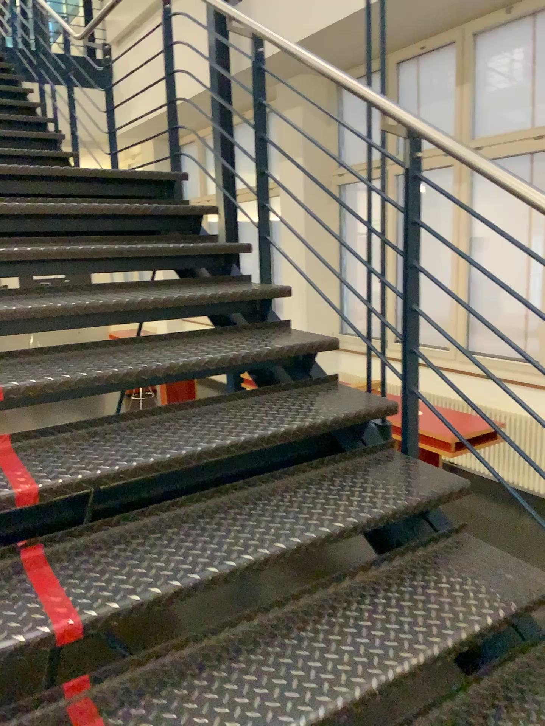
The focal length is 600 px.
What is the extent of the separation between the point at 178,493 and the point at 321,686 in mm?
685

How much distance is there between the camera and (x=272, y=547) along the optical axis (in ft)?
4.53

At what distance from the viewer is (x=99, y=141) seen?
13.2 feet

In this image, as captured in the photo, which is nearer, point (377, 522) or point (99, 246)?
point (377, 522)

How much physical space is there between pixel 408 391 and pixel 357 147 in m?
0.85

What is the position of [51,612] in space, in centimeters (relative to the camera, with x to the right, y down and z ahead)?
(-42, 49, 114)

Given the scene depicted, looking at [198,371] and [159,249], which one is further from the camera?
[159,249]

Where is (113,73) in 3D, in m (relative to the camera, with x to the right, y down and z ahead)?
(-1.02, -1.82, 3.90)

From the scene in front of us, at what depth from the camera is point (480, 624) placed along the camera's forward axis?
4.54 ft

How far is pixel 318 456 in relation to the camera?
78.0 inches

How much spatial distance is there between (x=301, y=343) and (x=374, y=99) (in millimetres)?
811

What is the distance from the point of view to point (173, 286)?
2193mm

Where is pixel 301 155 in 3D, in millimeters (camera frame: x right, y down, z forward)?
(113, -761, 2305)

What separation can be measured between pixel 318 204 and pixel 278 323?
0.48 m

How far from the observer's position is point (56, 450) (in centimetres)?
152

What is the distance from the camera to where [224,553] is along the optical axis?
4.44 feet

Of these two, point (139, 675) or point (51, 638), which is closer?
point (51, 638)

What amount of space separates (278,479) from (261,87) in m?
1.63

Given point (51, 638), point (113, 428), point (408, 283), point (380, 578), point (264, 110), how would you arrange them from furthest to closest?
point (264, 110), point (408, 283), point (113, 428), point (380, 578), point (51, 638)

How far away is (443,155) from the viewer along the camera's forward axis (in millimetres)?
1772

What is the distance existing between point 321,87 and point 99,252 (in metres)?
1.00

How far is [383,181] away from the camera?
2.01 meters

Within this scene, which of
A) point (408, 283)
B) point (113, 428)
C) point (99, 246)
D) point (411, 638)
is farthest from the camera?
point (99, 246)
